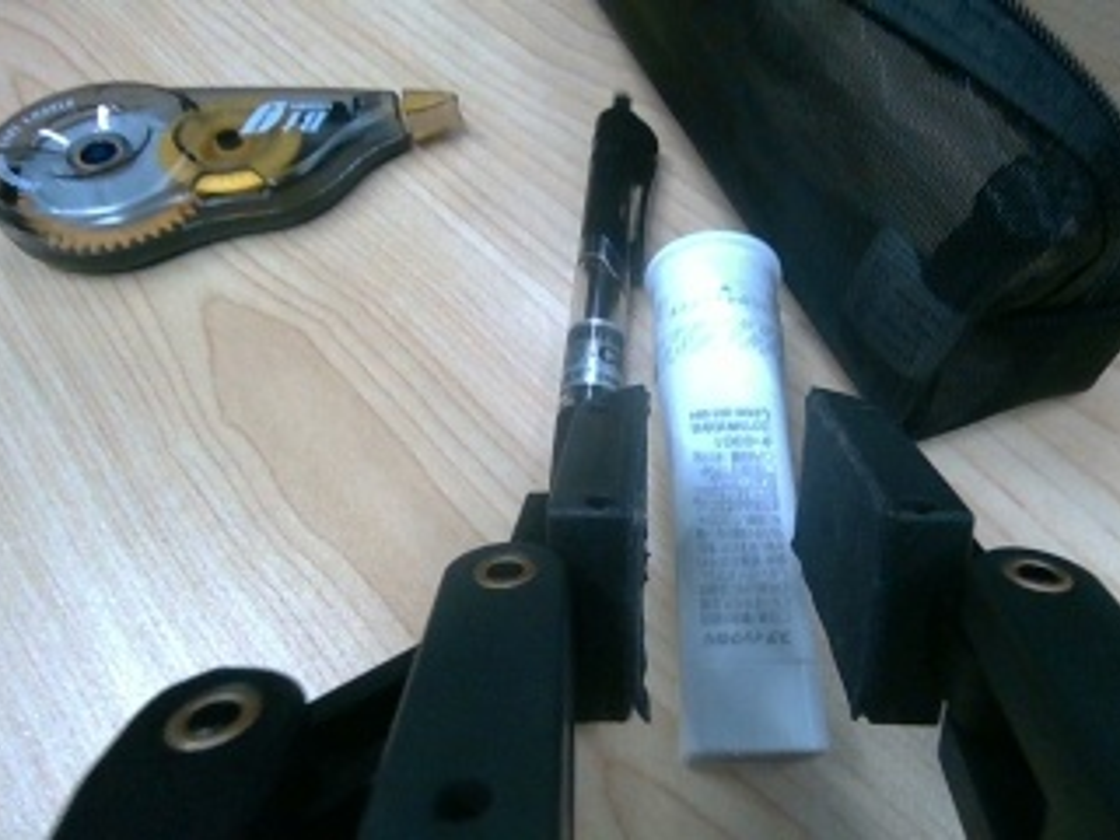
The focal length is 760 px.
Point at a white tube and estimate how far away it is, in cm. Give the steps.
Position in the image: (726, 509)
Opposite edges: (674, 499), (793, 490)
Span in the image = √((793 - 674)² + (499 - 490)²) = 119 px
Real span ≈ 1.6 cm
Distance from the camera = focal length × real span / span in the image = 760 × 1.6 / 119 = 10.2 cm
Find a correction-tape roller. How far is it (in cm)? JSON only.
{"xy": [173, 155], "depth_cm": 16.8}
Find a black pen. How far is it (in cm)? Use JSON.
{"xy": [607, 264], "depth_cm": 15.7}
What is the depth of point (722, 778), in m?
0.115
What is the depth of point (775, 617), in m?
0.095
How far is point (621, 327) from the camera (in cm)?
15.1
